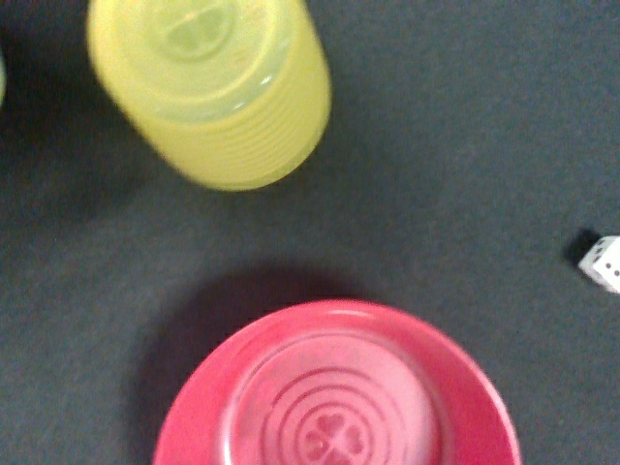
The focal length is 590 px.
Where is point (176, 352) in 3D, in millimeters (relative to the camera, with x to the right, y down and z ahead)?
(-54, 47, 237)

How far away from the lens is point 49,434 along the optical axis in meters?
0.24

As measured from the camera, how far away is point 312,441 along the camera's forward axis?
229 millimetres

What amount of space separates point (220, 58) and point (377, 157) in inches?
3.81

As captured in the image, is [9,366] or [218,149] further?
[9,366]

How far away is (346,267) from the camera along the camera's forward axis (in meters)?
0.24

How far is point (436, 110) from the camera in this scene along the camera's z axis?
9.33 inches

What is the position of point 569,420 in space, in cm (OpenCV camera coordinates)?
(10.2, 7.4, 23.4)

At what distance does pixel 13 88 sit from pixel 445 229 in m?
0.18

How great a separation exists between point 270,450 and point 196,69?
0.485 feet

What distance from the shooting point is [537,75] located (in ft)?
0.78

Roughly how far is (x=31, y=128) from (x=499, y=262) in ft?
0.64

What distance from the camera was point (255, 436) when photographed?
23.0 centimetres

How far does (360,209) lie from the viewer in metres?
0.24

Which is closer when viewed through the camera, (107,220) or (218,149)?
(218,149)

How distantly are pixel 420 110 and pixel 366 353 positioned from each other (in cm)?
9.9

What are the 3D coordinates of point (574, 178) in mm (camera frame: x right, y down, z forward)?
(105, -22, 236)

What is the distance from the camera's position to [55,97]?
0.24 m

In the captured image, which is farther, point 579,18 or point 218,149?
point 579,18

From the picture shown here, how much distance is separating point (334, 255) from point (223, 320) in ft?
0.17

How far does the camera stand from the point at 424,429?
0.753ft
